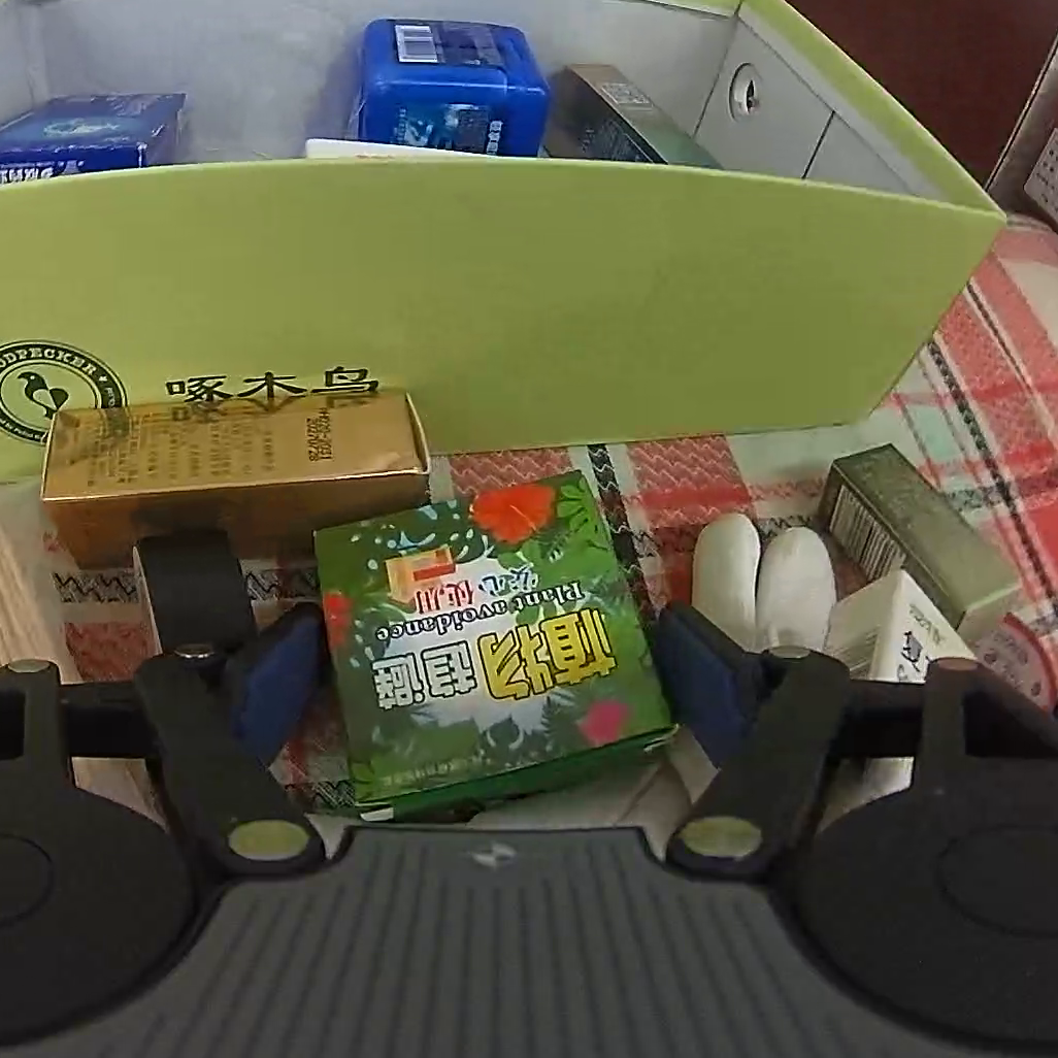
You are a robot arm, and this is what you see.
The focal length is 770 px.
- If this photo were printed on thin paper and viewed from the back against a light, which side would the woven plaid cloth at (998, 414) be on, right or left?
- Left
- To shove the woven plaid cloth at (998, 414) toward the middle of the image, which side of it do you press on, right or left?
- Right
